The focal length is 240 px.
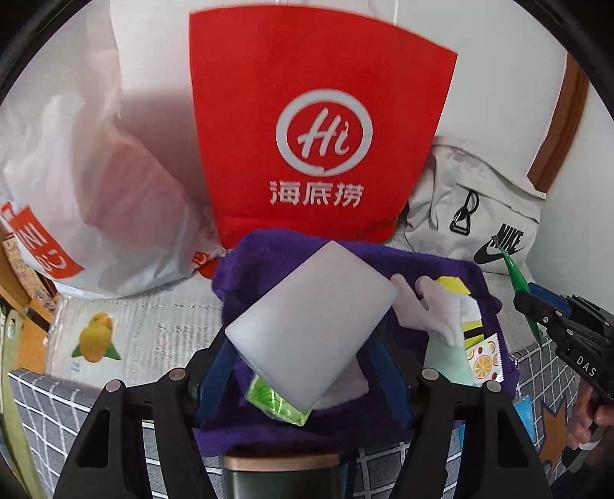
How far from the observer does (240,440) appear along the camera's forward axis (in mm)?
128

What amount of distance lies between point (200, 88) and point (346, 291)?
187mm

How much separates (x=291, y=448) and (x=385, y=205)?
25.6 centimetres

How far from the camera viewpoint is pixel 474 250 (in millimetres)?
278

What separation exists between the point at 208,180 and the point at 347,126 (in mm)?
143

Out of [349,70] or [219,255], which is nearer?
[349,70]

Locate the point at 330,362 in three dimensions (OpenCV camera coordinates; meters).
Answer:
(0.011, 0.040, 0.094)

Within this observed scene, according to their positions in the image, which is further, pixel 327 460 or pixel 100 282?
pixel 100 282

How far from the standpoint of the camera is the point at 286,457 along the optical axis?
0.118m

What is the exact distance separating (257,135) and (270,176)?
45 mm

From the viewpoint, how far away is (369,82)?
0.465 ft

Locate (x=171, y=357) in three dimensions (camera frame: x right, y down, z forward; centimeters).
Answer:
(-13.5, 9.3, 20.2)

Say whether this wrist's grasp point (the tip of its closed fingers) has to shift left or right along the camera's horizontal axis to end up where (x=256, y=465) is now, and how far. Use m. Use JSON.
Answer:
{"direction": "left", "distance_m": 0.030}

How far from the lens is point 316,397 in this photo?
87 millimetres

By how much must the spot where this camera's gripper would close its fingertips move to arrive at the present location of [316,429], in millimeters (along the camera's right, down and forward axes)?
(12, 102, 33)

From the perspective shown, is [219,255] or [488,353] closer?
[488,353]

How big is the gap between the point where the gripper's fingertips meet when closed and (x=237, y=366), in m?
0.098

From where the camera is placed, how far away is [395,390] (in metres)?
0.075

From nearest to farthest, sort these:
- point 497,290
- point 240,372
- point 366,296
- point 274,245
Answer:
1. point 366,296
2. point 240,372
3. point 274,245
4. point 497,290

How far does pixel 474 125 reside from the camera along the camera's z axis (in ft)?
0.933

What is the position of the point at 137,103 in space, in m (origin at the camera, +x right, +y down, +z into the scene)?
(-0.219, -0.216, 0.196)

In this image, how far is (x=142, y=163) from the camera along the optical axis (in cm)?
16.2

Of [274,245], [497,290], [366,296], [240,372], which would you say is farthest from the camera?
[497,290]

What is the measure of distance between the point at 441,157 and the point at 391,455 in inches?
13.60

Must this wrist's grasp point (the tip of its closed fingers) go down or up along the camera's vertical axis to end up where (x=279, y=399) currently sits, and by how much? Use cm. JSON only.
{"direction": "down", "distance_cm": 7.0}

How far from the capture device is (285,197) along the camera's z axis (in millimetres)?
235

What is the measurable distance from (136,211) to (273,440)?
0.217 meters
